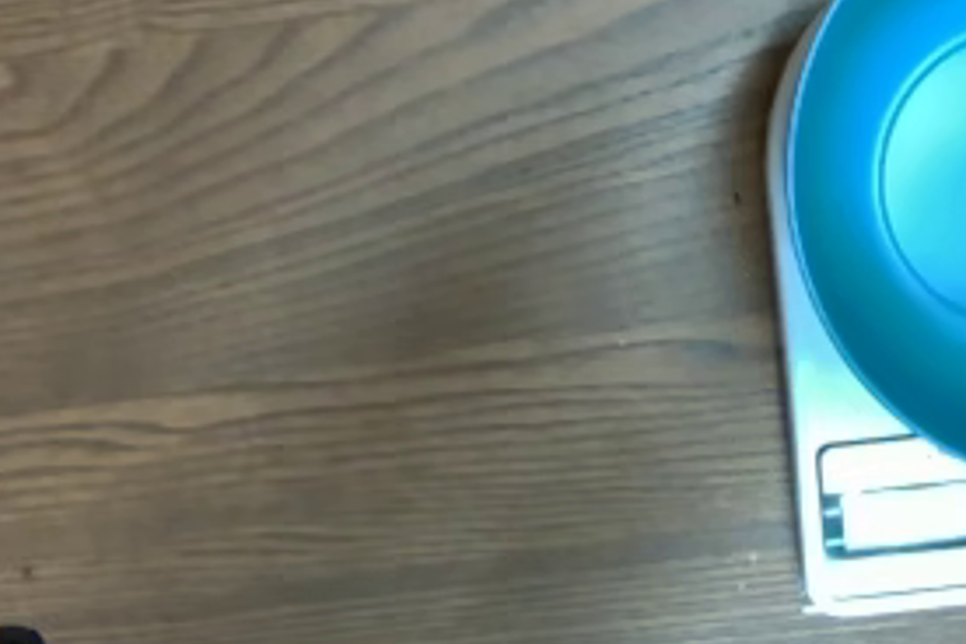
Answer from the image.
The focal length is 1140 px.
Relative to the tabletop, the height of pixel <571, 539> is 0 mm.
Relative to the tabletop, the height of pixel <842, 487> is 18 mm.
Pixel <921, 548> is 16 mm above the tabletop.
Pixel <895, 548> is 16 mm above the tabletop.
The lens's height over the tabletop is 392 mm.
